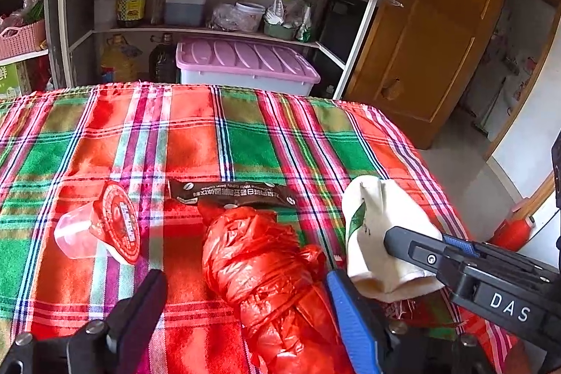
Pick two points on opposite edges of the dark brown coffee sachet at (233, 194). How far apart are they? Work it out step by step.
True size ≈ 8.9 cm
Opposite edges: (170, 193), (294, 195)
Size in pixels = √((294 - 170)² + (195 - 193)²) = 124 px
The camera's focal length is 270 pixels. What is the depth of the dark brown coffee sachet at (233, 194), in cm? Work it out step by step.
Depth = focal length · true size / size in pixels = 270 · 8.9 / 124 = 19.4 cm
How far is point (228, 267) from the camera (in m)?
0.11
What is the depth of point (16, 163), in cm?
17.0
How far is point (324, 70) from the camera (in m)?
1.04
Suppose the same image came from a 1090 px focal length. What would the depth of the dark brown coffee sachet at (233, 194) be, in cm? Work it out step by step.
Depth = focal length · true size / size in pixels = 1090 · 8.9 / 124 = 78.2 cm
